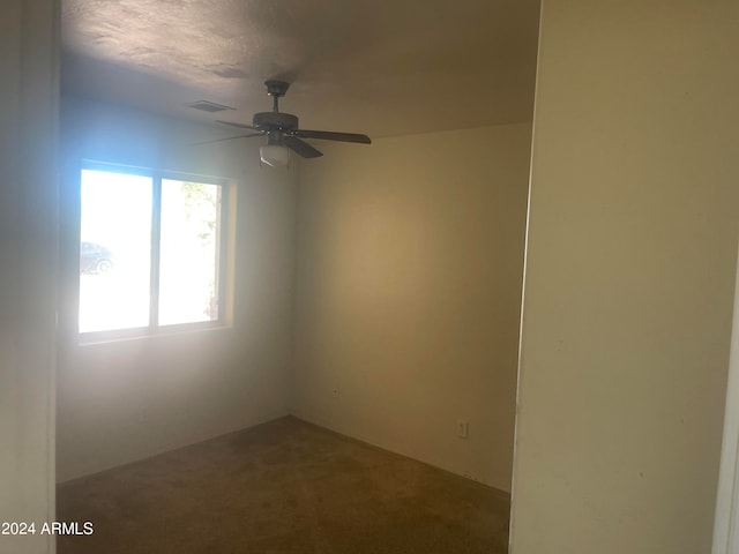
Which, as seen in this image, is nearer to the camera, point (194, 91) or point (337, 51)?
point (337, 51)

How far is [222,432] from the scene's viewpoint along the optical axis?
446 centimetres

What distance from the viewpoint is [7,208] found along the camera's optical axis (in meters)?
0.58

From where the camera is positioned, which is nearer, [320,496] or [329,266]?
[320,496]

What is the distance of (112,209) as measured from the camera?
146 inches

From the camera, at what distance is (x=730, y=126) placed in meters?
0.78

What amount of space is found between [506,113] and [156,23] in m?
2.15

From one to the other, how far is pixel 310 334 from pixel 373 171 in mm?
1646

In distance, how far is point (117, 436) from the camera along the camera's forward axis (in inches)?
148

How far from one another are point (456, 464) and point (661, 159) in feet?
11.4

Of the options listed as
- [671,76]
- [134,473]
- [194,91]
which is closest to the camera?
[671,76]

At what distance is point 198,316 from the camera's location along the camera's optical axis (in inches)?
173

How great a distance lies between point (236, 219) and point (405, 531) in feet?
9.14

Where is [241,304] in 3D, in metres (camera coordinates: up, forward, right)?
(-0.24, 4.55, -1.13)

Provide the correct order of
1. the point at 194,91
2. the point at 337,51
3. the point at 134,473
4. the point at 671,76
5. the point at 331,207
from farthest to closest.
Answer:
the point at 331,207 → the point at 134,473 → the point at 194,91 → the point at 337,51 → the point at 671,76

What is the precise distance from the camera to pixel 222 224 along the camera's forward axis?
4457 mm

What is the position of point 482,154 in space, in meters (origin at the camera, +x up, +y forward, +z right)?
(0.89, 3.71, 0.81)

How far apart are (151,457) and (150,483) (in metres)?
0.43

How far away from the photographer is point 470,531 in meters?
3.13

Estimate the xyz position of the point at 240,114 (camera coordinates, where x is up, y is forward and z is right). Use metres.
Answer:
(1.15, 3.64, -0.91)

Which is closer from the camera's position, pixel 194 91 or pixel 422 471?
pixel 194 91

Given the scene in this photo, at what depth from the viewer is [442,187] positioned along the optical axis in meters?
3.92

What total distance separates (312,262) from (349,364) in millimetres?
1019
